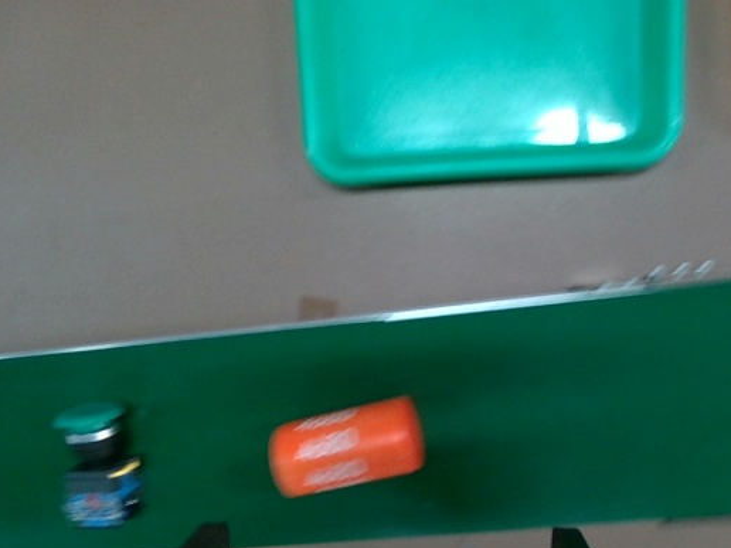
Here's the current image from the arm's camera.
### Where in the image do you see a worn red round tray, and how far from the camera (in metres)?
I can't see the worn red round tray here.

